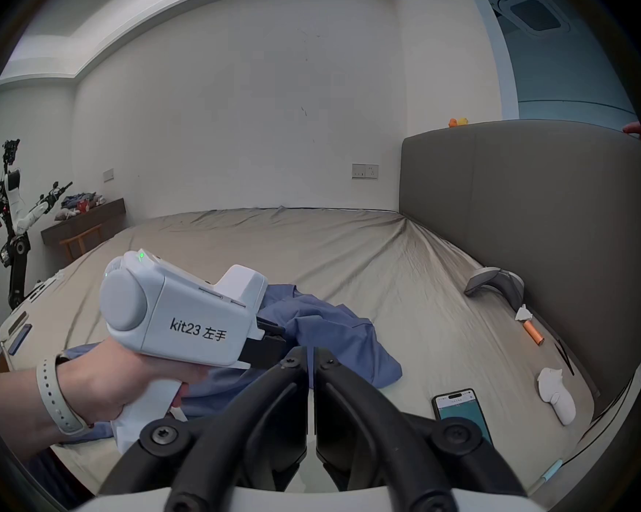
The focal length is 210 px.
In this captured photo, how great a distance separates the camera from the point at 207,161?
1.178m

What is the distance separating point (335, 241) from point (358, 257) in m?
0.153

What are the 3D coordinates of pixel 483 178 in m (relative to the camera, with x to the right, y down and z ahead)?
(0.542, -0.260, 0.522)

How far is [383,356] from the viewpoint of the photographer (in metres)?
0.285

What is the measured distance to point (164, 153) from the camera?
3.652 feet

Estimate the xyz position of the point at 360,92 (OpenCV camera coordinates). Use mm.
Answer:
(268, -1036, 1043)

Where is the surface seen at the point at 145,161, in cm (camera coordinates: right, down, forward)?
(-133.8, -74.9, 110.9)

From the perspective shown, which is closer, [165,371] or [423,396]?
[165,371]

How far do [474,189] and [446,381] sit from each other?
63.8 centimetres

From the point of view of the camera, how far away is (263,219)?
3.494ft

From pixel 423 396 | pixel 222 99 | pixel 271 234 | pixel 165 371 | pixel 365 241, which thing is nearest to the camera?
pixel 165 371

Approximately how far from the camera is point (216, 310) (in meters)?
0.135

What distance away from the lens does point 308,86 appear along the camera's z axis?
1.018 m

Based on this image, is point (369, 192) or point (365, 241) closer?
point (365, 241)

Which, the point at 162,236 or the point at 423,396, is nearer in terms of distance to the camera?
the point at 423,396

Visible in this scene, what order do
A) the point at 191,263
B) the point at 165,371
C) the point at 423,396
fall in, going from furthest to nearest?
the point at 191,263 → the point at 423,396 → the point at 165,371

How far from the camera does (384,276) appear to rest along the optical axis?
21.49 inches

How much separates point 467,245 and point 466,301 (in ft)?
1.055

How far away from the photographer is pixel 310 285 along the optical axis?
50.3 centimetres

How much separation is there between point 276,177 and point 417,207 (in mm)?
877

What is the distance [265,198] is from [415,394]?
4.339 ft

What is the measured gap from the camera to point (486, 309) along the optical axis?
39.7 centimetres

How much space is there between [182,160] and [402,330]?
160.6cm
